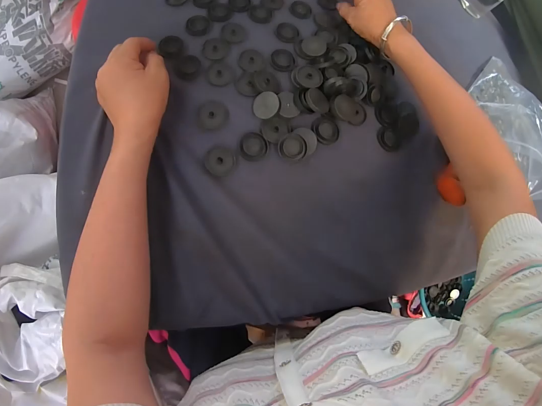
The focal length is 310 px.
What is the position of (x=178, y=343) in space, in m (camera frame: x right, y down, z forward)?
(-0.121, 0.187, 0.369)

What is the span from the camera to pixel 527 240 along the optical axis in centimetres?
19.4

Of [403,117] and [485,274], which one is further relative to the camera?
[403,117]

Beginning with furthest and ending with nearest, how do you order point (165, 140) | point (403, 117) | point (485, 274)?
point (403, 117) → point (165, 140) → point (485, 274)

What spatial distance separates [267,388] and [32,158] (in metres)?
0.674

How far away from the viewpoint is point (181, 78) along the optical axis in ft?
1.115

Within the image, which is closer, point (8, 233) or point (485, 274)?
point (485, 274)

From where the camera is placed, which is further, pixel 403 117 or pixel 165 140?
pixel 403 117

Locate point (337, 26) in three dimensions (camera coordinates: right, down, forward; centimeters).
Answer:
(9.7, -25.5, 39.2)

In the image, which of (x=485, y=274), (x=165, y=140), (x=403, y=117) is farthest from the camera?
(x=403, y=117)

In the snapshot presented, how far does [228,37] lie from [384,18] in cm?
20.0

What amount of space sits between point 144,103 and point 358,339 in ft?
0.993

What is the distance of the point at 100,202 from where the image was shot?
10.29 inches

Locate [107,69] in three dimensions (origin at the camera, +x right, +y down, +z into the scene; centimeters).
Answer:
(-16.4, -13.3, 26.2)

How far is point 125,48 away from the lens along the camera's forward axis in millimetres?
265

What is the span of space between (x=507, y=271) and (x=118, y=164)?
35.6cm

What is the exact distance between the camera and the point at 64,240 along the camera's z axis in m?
0.292

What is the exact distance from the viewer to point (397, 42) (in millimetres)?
313

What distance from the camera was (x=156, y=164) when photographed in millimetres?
319

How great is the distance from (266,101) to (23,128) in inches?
24.07

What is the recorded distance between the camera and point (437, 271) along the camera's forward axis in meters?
0.375

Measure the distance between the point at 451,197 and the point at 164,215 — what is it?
0.368 m

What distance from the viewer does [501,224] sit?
226mm
